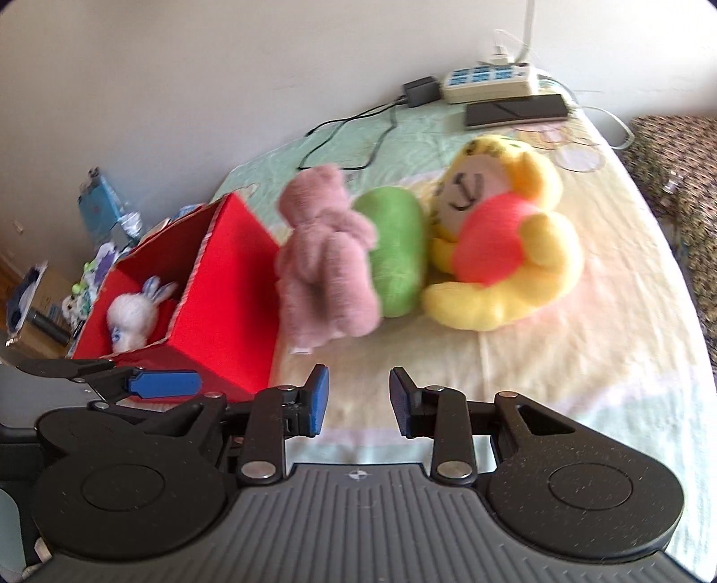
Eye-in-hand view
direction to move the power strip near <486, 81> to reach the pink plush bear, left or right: left
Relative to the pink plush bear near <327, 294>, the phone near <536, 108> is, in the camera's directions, 282 mm to the right, 270 mm up and 140 mm forward.
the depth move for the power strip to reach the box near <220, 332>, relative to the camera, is closer
